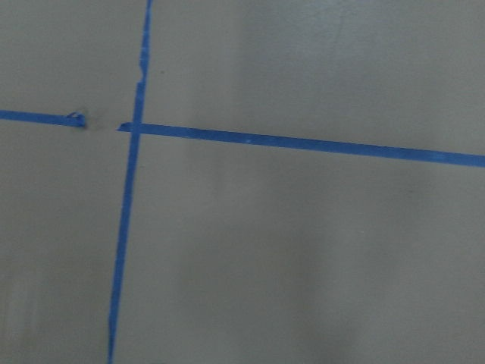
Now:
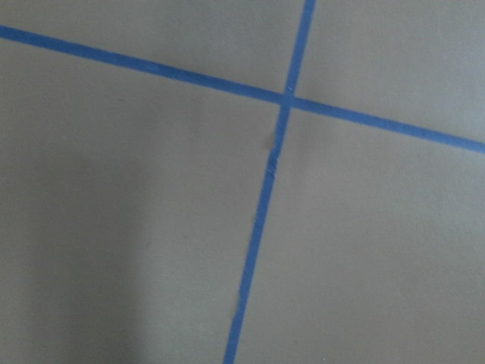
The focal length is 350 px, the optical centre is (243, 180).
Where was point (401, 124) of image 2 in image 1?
out of view
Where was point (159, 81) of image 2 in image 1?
[448, 169]
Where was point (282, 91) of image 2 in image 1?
out of view
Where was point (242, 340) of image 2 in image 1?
out of view
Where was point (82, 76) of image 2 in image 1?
[372, 174]
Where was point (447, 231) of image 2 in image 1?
out of view
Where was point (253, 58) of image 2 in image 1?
out of view
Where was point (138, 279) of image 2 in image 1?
out of view
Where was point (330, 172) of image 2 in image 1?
out of view
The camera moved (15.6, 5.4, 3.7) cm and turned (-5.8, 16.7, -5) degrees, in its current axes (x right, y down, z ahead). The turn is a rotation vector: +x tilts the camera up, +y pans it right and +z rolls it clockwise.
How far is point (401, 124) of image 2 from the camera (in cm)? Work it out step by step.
In image 1: out of view, so can't triangulate
Depth by eye ~ 33.3 cm
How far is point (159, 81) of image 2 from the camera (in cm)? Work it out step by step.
In image 1: (448, 169)
Lens distortion: small
Without the rotation = (448, 169) rotated by (5.8, -16.7, 5) degrees = (330, 148)
Shift in x = 330 - 159 = 171 px
Pixels from centre = 330 - 243 = 87 px
Depth = (focal length * move right - pixels from centre * move ahead) / shift = (350 * 15.6 - 87 * 3.7) / 171 = (5460 - 321.9) / 171 = 5138.1 / 171 = 30.0 cm
